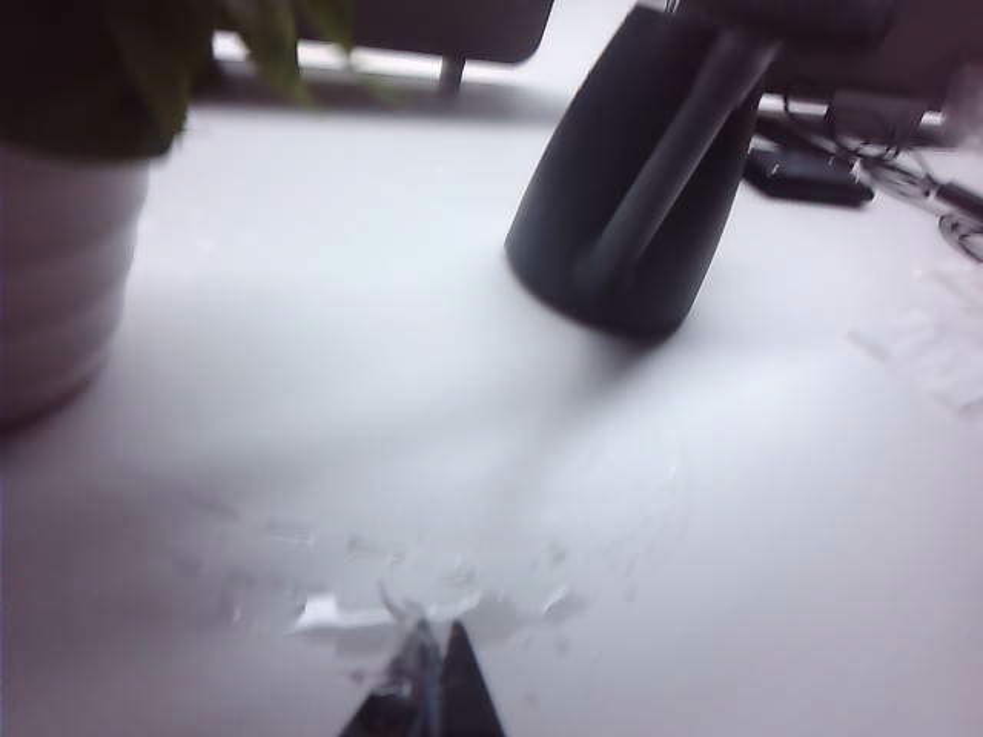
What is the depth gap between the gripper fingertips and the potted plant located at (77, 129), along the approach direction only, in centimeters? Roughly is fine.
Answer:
10 centimeters
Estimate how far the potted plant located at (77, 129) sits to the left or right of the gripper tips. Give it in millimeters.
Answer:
Left: 88 millimeters
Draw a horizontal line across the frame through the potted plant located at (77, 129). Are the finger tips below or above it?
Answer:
Below
